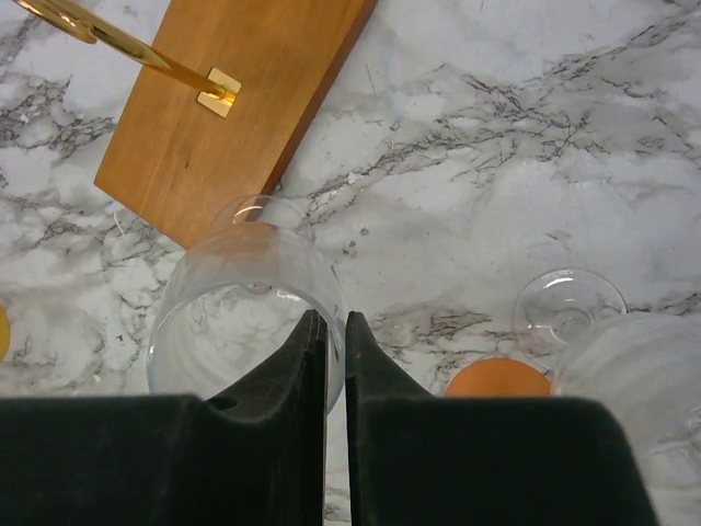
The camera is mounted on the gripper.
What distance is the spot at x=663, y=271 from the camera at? 0.254 m
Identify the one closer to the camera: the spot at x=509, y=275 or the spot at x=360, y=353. the spot at x=360, y=353
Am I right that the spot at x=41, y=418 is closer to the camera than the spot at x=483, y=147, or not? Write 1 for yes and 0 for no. 1
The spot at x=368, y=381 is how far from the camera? 0.084 m
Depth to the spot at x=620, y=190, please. 0.254 m
